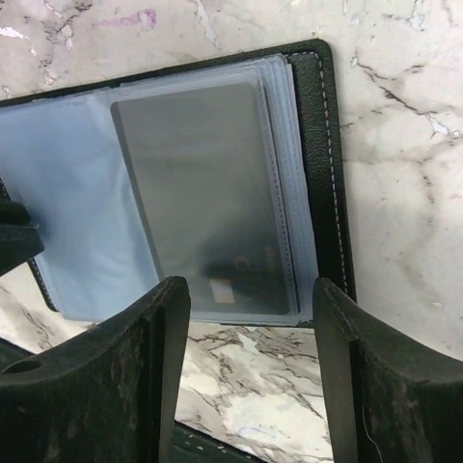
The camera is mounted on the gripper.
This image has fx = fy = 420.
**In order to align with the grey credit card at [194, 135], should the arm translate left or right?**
Left.

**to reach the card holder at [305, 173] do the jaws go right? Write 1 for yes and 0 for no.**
1

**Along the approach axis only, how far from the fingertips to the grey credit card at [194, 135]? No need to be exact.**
0.03 meters.

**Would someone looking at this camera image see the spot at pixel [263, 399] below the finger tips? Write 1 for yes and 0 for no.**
1.

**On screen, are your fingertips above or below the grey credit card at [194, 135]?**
Below.

